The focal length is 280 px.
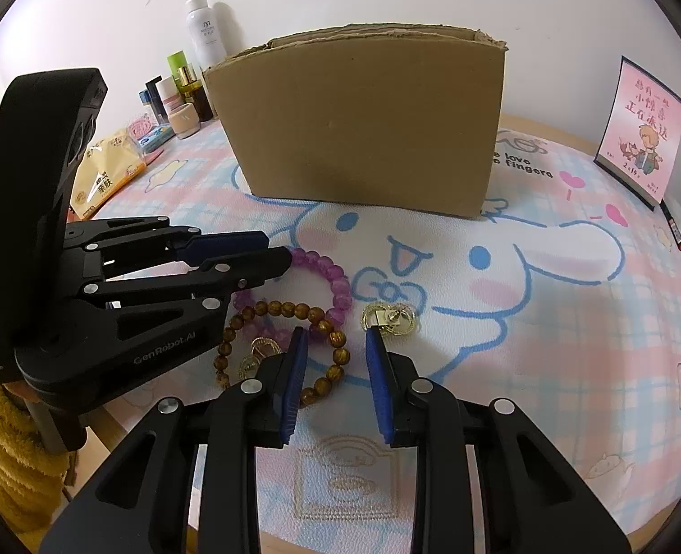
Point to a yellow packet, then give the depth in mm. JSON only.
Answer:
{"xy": [107, 171], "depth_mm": 259}

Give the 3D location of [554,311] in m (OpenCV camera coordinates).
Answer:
(0.126, 0.021, 0.126)

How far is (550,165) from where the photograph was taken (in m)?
0.206

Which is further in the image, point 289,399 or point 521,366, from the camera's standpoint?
point 521,366

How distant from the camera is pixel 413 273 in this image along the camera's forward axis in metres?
0.154

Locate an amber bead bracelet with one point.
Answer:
(288,308)

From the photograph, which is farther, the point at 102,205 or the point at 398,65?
the point at 102,205

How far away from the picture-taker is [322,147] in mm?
157

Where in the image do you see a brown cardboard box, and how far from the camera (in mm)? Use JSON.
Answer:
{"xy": [360, 126], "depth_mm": 138}

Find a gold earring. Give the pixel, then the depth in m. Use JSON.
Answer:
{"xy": [388, 321], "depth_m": 0.134}

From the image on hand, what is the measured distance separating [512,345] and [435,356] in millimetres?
43

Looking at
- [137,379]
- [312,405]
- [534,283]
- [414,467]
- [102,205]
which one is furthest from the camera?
[102,205]

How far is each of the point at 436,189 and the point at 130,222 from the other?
7.47 inches

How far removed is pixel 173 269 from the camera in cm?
18.1

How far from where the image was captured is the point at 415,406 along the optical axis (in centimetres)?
7.5

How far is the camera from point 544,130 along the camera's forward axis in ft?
0.865

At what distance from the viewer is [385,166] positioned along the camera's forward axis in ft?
0.514

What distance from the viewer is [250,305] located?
0.500 ft

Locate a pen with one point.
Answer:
[672,228]

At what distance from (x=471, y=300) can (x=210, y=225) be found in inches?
7.67

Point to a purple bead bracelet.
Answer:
[339, 283]

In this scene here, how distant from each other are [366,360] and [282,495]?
0.077m

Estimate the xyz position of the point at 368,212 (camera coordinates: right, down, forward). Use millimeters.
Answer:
(20, -44, 186)
